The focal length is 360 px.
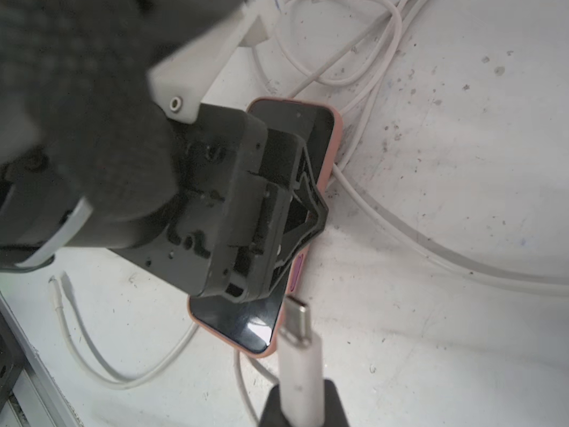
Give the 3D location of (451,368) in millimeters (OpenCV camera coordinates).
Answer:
(83, 72, 178)

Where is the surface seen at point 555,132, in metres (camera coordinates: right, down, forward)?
(0.138, -0.038, 0.175)

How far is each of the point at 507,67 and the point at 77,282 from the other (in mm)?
373

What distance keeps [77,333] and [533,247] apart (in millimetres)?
348

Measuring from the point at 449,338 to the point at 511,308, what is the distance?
0.03 m

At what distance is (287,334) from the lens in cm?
7.7

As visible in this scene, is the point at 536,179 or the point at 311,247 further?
the point at 311,247

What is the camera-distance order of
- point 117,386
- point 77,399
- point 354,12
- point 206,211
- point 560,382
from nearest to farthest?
1. point 206,211
2. point 560,382
3. point 354,12
4. point 117,386
5. point 77,399

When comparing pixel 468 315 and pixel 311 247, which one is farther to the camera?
pixel 311 247

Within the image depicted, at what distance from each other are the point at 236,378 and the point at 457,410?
131mm

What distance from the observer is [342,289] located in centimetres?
21.5

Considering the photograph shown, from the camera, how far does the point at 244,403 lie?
232 millimetres

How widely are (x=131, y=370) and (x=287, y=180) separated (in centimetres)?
22.4

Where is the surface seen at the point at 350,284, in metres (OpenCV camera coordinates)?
(0.039, 0.039, 0.213)

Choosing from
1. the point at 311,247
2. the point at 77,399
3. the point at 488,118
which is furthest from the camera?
the point at 77,399

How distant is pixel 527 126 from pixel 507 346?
0.10 meters

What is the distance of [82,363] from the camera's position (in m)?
0.31

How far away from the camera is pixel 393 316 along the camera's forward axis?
7.76 inches

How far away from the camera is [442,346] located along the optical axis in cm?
18.2

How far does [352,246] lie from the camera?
21.7 centimetres

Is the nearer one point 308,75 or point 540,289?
point 540,289

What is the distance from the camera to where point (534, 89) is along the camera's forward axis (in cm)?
18.4

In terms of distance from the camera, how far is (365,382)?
0.648 ft
